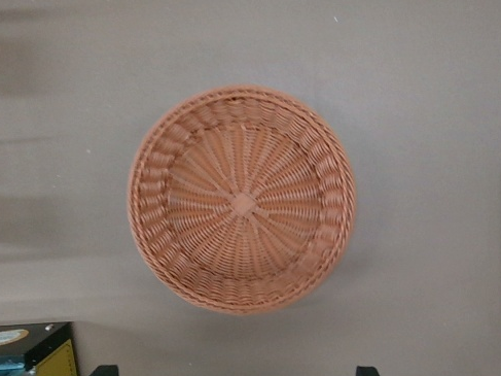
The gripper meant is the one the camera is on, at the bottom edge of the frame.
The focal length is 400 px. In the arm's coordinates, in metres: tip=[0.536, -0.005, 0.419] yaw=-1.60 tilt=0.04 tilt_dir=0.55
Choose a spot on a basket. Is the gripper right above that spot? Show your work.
Basket: at (241, 193)
Going straight down, the gripper lands at: (266, 244)
Gap right in the picture ≈ -0.034 m
Gap up in the picture ≈ 0.072 m
Picture right, in the arm's axes = (cos(yaw), sin(yaw)) = (cos(-1.60), sin(-1.60)) = (-0.029, -1.000)
Picture up, in the arm's axes = (-sin(yaw), cos(yaw)) = (1.000, -0.029)
Move = gap right × picture right + gap up × picture up = -0.034 × (-0.029, -1.000) + 0.072 × (1.000, -0.029) = (0.073, 0.032) m
Goal = tip + move = (0.536, -0.005) + (0.073, 0.032) = (0.609, 0.027) m
Distance to move = √(0.073² + 0.032²) = 0.080 m
Lined up (within 0.02 m)? 0.080 ≥ 0.02, so no
